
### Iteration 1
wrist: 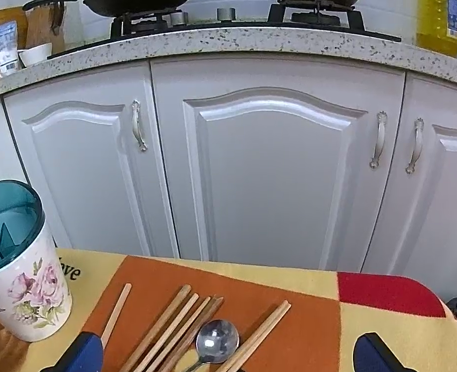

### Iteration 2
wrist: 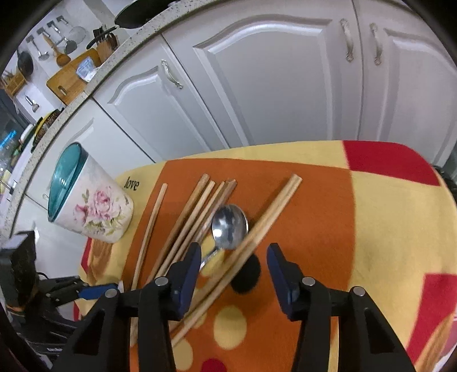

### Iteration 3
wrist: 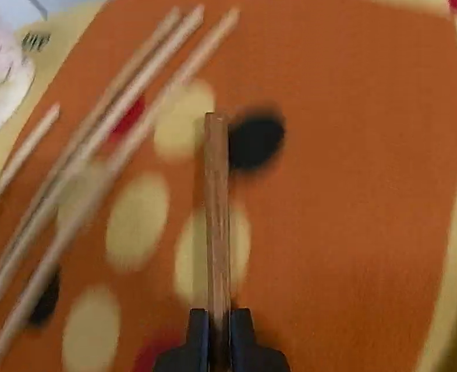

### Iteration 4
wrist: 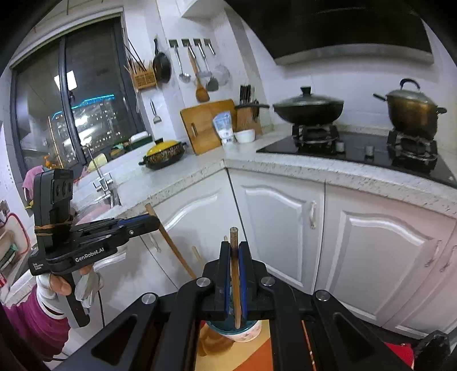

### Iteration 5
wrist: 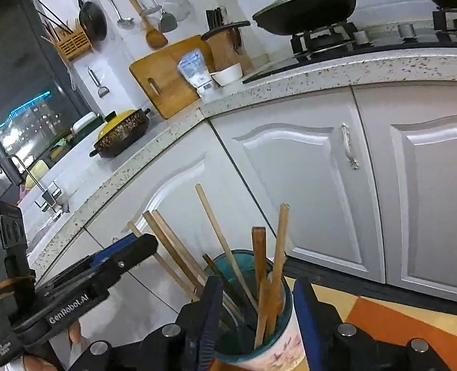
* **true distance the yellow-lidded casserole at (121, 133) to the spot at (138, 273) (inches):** 20.8
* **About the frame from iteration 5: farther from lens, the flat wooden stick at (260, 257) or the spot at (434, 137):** spot at (434, 137)
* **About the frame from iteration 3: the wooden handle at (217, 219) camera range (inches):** 5.5
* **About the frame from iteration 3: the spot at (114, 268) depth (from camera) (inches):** 6.0
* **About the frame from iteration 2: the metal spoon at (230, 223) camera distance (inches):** 5.9
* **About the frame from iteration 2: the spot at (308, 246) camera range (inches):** 5.3
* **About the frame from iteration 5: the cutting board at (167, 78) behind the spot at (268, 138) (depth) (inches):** 11.4
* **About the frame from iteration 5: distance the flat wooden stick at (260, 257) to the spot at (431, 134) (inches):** 15.2
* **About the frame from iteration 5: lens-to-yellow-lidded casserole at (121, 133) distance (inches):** 34.2
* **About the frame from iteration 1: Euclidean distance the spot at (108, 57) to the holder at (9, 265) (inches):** 17.2
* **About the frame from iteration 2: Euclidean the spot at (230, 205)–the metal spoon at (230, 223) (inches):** 0.7
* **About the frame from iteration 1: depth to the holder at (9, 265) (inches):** 8.1
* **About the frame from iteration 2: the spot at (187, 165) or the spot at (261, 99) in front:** spot at (187, 165)
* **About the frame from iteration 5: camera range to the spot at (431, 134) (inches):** 12.6
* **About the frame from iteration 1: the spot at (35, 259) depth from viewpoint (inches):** 9.2
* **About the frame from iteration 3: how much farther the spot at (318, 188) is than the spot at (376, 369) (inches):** 1.5
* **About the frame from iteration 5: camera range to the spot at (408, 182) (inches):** 16.2
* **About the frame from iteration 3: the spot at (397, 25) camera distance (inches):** 6.6
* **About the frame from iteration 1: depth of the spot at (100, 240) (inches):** 32.2
